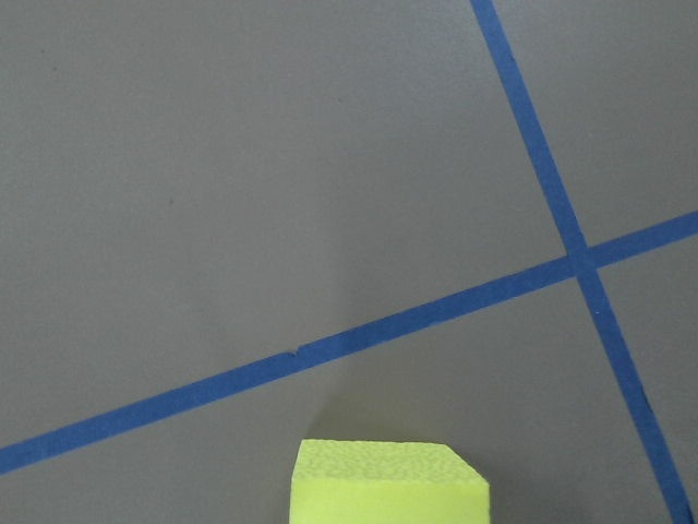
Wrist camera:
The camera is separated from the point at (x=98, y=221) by 8.7 in.
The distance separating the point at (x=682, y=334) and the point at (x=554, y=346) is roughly 2.3 in.
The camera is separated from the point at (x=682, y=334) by 8.8 in.
